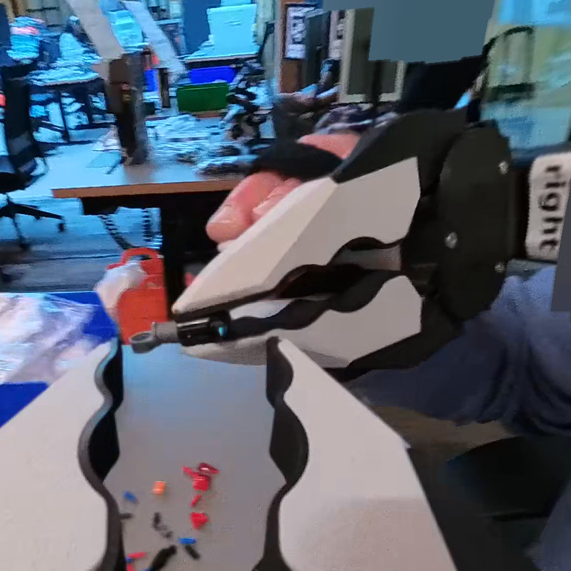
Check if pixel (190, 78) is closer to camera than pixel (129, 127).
no
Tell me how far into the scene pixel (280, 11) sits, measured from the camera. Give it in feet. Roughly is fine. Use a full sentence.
The distance from the camera to pixel (280, 11) comes out to 13 ft.
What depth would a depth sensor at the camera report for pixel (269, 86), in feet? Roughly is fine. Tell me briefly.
The camera is separated from pixel (269, 86) by 12 ft.
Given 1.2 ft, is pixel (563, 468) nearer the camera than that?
no
